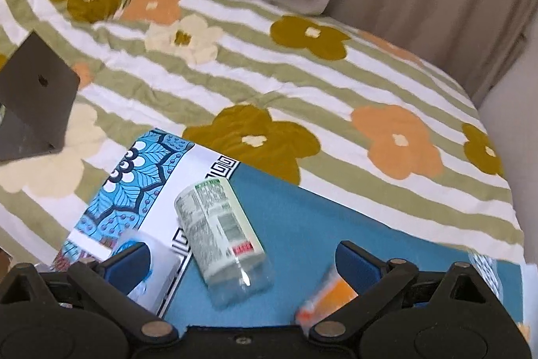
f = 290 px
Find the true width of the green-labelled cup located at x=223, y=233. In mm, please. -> 57 mm
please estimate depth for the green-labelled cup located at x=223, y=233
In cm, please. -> 24.1 cm
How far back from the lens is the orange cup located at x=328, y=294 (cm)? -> 23.4 cm
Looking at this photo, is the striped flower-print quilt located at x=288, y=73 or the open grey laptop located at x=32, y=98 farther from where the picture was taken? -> The striped flower-print quilt
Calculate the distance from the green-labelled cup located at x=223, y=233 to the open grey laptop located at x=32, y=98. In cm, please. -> 53.5 cm
